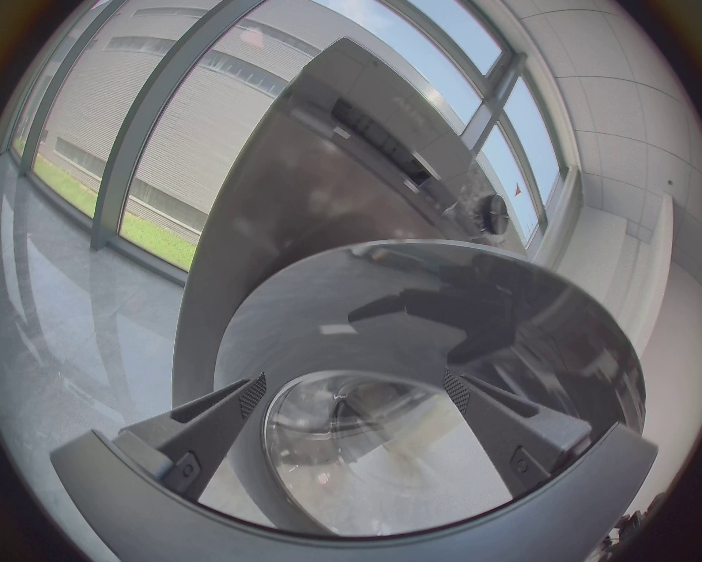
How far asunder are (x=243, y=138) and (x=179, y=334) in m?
0.875

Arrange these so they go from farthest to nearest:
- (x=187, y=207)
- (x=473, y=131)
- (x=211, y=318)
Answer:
1. (x=473, y=131)
2. (x=187, y=207)
3. (x=211, y=318)

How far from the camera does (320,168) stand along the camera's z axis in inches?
6.23

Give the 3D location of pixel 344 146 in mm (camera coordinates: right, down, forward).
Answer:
(-6, -124, 154)

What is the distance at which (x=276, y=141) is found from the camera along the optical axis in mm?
138

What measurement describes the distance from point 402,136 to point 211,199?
3.018 ft

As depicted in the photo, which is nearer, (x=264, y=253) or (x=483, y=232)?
(x=264, y=253)

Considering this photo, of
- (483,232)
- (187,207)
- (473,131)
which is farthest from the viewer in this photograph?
(473,131)

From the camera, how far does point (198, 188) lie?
0.677m

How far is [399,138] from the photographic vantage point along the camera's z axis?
0.153m

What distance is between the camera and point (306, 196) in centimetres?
16.7

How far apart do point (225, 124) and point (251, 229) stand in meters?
0.901

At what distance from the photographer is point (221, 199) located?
14.7 centimetres

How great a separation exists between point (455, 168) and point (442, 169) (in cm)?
2.2

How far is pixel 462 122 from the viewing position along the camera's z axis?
34.99 inches

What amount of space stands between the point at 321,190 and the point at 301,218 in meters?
0.032

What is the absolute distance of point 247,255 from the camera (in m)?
0.175

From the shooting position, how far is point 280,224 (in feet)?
0.565

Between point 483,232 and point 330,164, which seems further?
point 483,232

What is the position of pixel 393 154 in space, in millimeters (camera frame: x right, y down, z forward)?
(43, -125, 166)

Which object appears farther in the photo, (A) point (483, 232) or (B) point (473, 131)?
(B) point (473, 131)

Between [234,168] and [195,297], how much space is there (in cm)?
14.2

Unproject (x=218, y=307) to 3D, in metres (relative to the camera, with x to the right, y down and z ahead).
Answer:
(-0.147, 0.030, 0.185)
